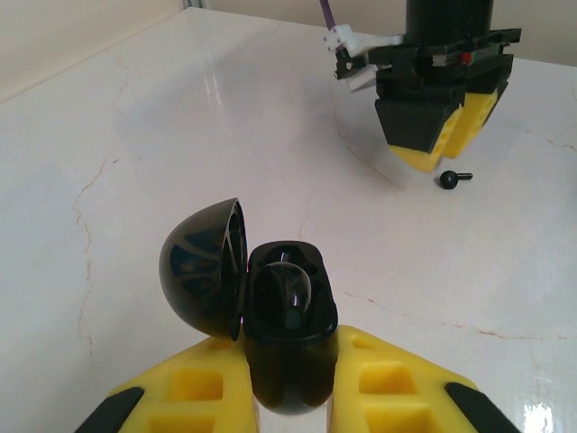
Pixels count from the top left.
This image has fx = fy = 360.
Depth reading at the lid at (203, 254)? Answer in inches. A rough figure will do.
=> 3 in
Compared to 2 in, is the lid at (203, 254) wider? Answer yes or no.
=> no
